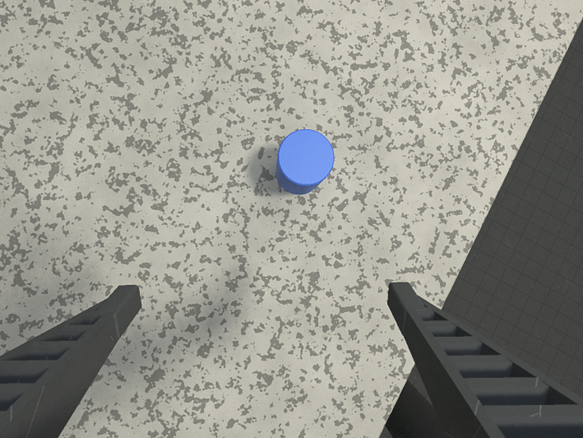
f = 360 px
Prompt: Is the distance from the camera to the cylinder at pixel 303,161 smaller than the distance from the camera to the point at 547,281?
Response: Yes

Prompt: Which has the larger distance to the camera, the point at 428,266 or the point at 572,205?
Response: point at 572,205

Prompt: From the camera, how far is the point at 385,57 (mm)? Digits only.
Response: 312

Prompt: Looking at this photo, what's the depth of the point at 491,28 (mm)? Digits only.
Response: 319

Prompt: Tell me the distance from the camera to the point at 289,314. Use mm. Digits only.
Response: 297

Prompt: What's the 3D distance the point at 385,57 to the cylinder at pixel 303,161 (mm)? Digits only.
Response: 141

